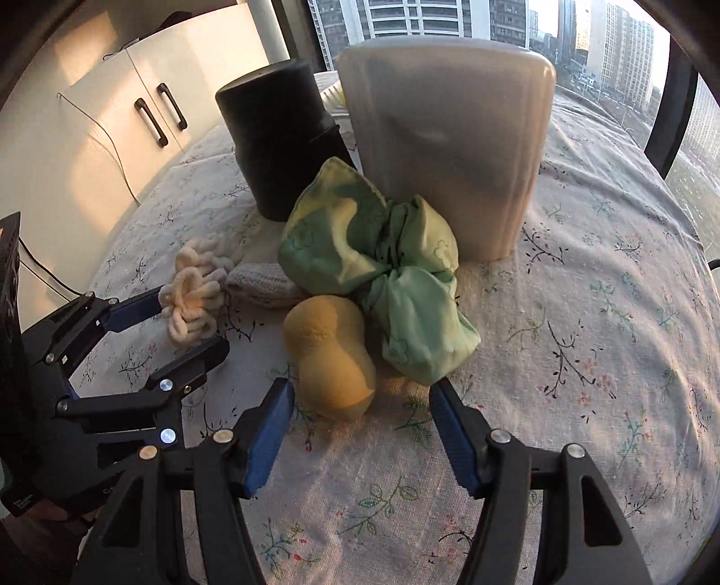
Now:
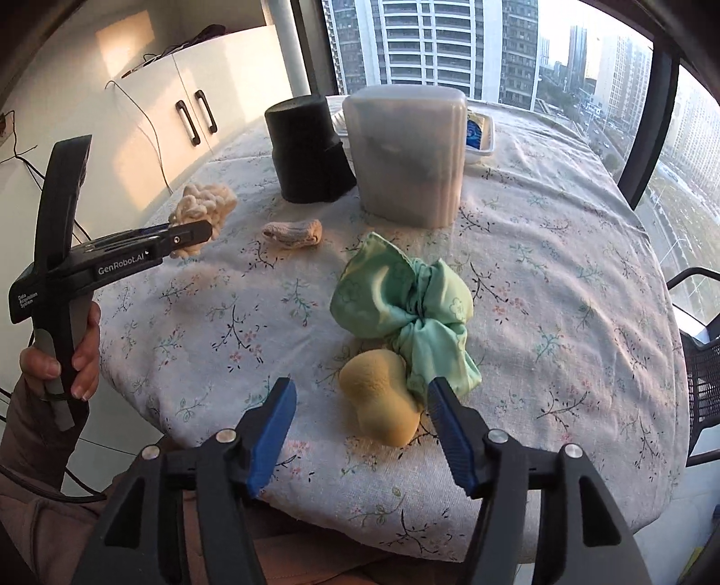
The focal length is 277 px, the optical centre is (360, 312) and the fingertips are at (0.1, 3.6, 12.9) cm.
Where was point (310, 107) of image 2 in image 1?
[285, 74]
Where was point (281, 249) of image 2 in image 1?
[259, 307]
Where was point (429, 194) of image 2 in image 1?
[491, 211]
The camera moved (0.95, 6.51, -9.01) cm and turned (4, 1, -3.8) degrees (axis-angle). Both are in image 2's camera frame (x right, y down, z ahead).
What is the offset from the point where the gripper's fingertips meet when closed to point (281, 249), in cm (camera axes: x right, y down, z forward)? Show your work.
In image 1: (259, 307)
Lens distortion: small
Without the rotation = (259, 307) rotated by (-4, -1, 3.8) degrees = (253, 319)
Disparity in y = 319 - 249 = 70 px
Pixels from centre = 319 - 312 = 7 px
Depth = (focal length * move down - pixels from centre * move ahead) / disparity = (277 * 6.51 - 7 * (-9.01)) / 70 = (1803.27 - (-63.07)) / 70 = 1866.34 / 70 = 26.7 cm
Right of the camera ~ -7.9 cm
Down from the camera ~ -6.4 cm
From the fingertips = (right, down, depth) - fingertips = (-7.9, -6.4, 26.7) - (0.1, 3.6, 12.9) = (-8.0, -10.0, 13.8) cm
Would the fingertips close on that exact spot? no
